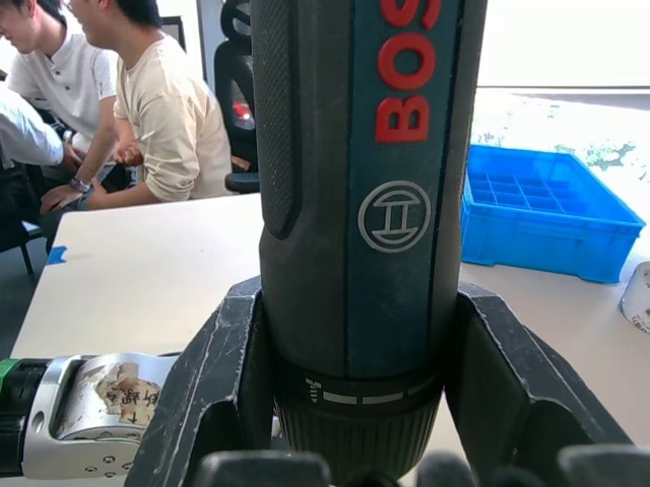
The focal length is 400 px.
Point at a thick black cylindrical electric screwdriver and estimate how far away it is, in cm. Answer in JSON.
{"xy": [367, 81], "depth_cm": 5.5}
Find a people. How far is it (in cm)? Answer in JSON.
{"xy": [173, 134], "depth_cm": 96.6}
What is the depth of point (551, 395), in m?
0.057
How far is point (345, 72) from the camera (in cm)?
5.5
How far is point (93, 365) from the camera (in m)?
0.207
